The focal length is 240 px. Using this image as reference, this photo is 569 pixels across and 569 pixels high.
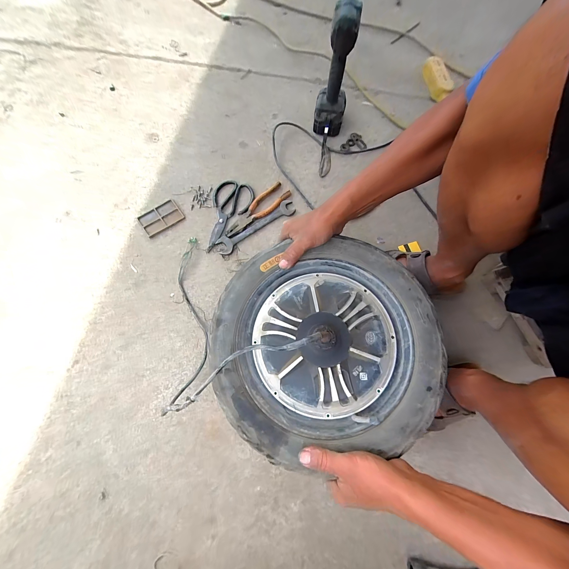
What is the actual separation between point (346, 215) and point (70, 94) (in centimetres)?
81.1

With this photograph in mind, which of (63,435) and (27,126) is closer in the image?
(63,435)

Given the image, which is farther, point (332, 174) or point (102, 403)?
point (332, 174)

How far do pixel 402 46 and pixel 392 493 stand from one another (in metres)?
1.05

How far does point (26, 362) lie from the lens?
0.49 metres

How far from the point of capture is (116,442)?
446mm

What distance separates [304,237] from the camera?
38.5cm

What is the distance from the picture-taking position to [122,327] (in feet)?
1.68

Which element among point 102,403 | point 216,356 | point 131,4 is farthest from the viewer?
point 131,4

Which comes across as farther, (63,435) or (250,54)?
(250,54)

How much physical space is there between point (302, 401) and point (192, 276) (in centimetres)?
36.9

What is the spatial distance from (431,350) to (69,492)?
64.9 cm

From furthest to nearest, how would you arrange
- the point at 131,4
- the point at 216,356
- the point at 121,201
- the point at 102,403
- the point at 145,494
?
1. the point at 131,4
2. the point at 121,201
3. the point at 102,403
4. the point at 145,494
5. the point at 216,356

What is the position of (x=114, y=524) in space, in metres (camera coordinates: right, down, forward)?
(-0.288, 0.407, 0.409)

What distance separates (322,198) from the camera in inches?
24.10

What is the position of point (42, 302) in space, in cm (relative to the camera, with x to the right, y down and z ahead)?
(-54.3, 4.1, 54.1)

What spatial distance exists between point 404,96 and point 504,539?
0.91 m

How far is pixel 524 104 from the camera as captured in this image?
0.15m

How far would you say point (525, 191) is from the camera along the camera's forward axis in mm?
192

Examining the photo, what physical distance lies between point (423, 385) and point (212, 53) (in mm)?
925

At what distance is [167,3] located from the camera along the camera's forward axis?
0.64 meters

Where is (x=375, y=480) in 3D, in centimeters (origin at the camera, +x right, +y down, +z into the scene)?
(10.6, 22.7, 28.0)

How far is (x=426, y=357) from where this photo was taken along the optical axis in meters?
0.34
